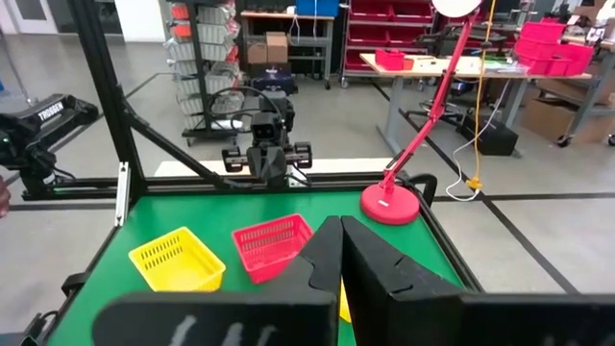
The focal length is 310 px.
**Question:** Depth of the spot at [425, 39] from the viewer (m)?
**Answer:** 2.73

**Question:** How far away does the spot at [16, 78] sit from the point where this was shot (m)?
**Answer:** 3.28

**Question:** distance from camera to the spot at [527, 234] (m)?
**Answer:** 1.86

